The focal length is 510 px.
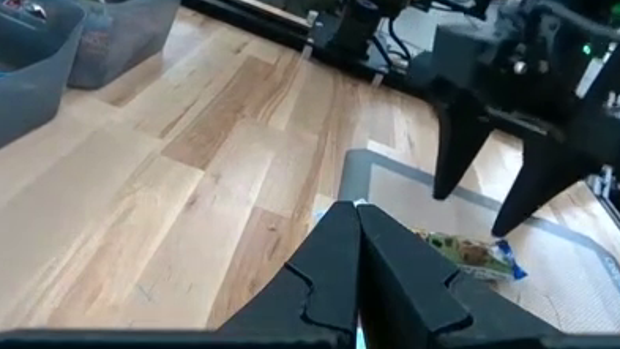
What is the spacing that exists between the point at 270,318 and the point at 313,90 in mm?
579

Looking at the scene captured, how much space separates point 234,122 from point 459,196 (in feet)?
0.78

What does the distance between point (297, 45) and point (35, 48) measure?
39.7 cm

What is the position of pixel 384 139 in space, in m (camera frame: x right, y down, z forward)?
(0.083, -0.040, 0.574)

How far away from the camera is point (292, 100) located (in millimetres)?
582

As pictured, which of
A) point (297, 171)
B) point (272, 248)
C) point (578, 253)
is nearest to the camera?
point (272, 248)

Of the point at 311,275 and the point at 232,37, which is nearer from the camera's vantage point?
the point at 311,275

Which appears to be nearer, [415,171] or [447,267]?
[447,267]

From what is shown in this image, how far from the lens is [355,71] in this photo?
73.4 cm

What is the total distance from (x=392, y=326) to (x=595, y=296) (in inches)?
17.85

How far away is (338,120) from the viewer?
0.58m

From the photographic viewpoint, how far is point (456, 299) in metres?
0.07

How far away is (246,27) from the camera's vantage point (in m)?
0.73

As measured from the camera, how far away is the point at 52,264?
281 millimetres

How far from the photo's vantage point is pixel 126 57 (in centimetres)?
48.1

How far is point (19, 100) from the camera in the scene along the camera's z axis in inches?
13.23

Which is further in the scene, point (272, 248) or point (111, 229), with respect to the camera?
point (272, 248)

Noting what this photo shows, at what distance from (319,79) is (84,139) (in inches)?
13.87

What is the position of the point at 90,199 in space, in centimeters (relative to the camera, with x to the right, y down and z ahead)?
(-14.2, 1.6, 33.3)

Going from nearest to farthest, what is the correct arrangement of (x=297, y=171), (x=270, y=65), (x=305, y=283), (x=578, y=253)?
(x=305, y=283) → (x=297, y=171) → (x=578, y=253) → (x=270, y=65)

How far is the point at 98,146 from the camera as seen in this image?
382 millimetres

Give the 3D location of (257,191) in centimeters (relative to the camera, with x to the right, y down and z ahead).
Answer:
(-4.1, 1.3, 40.5)

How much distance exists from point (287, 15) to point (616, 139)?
1.927 ft
